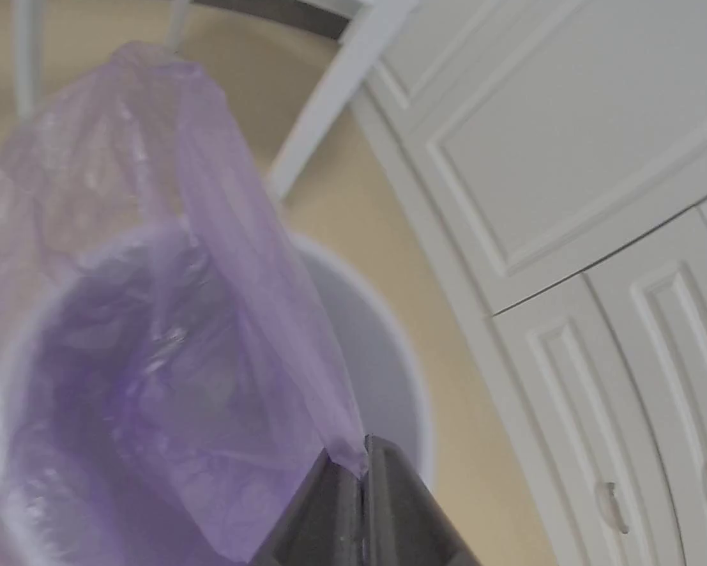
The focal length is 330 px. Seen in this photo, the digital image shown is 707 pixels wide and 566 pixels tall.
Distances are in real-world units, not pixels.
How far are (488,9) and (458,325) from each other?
1.960 feet

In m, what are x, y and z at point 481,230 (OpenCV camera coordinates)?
(0.228, -0.091, 0.560)

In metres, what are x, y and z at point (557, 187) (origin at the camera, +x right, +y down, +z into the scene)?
(0.310, -0.143, 0.441)

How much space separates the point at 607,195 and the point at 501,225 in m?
0.179

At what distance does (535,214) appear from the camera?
1.564 feet

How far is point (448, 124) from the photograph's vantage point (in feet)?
1.880

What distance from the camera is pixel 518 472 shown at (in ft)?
1.785

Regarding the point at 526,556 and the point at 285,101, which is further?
the point at 285,101

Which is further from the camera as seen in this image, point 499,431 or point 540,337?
point 499,431

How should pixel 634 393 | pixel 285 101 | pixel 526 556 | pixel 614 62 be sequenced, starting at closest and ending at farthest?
pixel 614 62
pixel 634 393
pixel 526 556
pixel 285 101

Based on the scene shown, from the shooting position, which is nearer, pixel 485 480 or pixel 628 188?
pixel 628 188

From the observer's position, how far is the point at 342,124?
73.7cm

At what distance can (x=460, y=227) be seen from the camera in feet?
1.945

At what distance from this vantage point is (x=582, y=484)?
0.449 m

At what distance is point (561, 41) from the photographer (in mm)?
380

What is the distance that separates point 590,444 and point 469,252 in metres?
0.395

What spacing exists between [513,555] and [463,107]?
0.815m

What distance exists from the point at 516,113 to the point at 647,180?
9.08 inches

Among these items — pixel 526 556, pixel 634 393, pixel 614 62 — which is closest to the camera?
pixel 614 62

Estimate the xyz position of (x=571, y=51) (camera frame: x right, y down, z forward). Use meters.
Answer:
(0.328, -0.345, 0.374)

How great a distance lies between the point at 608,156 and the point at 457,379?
435mm

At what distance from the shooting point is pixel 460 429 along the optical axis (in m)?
0.522

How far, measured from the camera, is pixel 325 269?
21.6 centimetres
